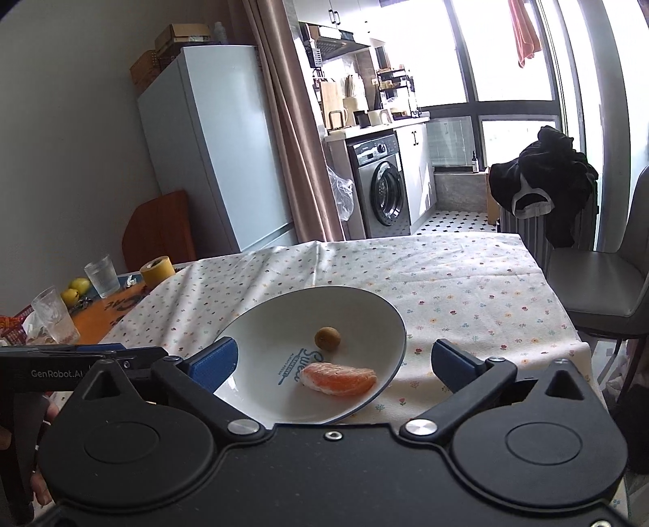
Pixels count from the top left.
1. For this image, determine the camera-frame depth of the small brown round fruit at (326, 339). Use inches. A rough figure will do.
12
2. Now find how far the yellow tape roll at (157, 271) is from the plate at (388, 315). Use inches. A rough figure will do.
21
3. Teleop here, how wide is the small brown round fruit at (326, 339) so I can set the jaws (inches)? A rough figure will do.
1
